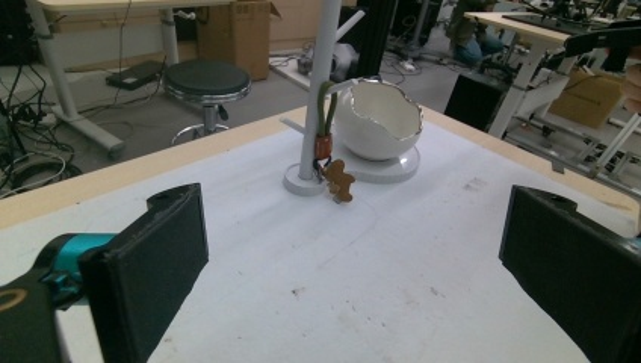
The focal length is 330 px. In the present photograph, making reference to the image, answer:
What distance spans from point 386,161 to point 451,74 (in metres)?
3.261

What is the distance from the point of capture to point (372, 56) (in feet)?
5.075

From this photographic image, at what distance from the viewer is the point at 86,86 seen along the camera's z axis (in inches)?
78.88

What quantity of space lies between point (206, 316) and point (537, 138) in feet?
8.500

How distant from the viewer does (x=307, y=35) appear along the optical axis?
10.472ft

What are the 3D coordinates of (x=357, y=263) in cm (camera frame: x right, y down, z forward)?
(4.0, 8.9, 35.7)

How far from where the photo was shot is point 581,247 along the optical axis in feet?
0.224

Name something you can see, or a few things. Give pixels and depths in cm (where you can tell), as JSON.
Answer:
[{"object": "brown gingerbread-shaped charm", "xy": [340, 182], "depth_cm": 43.1}, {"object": "white peg stand", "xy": [318, 80], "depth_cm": 36.6}, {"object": "white egg-shaped bowl", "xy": [378, 120]}]

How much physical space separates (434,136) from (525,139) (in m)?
1.762

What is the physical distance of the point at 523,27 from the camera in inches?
67.40

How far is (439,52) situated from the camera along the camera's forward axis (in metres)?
3.689

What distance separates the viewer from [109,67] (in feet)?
7.182

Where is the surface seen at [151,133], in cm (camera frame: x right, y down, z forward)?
(-87.7, -24.8, 169.8)

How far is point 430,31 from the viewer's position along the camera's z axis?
12.505 feet

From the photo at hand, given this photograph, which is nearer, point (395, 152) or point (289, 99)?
point (395, 152)

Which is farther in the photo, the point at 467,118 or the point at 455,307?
the point at 467,118

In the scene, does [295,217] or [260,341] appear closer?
[260,341]

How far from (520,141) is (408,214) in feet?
6.431
